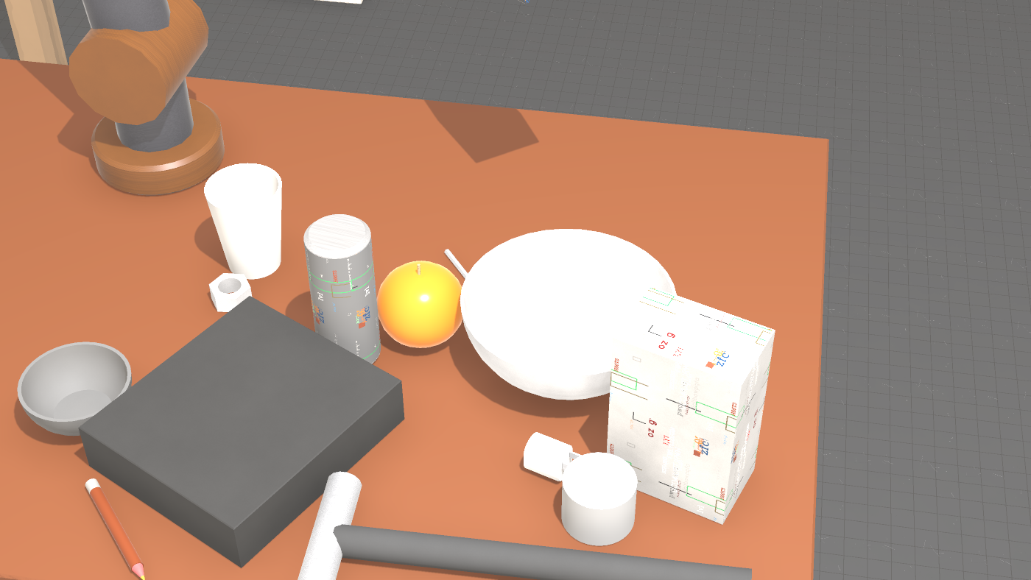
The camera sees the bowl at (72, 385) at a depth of 1.27 metres.
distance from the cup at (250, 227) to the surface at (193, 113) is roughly 0.23 metres
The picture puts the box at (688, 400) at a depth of 1.10 metres.
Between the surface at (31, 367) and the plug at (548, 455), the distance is 0.42 metres.
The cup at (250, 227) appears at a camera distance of 1.33 metres.
